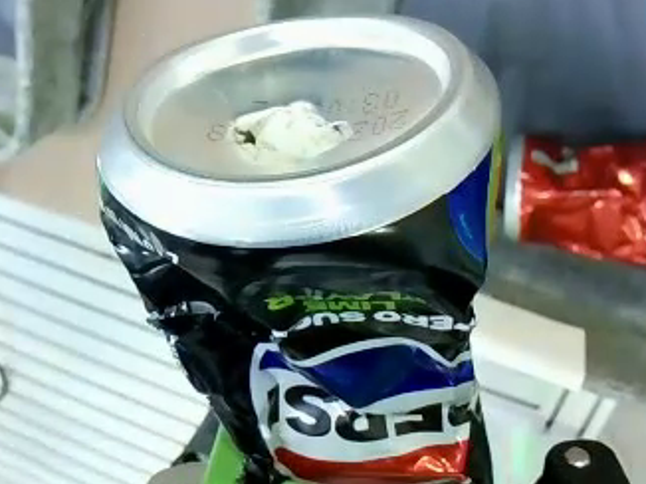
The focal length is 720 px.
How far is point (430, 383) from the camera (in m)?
0.11
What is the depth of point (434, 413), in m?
0.11
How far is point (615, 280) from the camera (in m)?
0.34
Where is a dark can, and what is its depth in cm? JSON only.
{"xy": [300, 167], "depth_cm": 9.9}
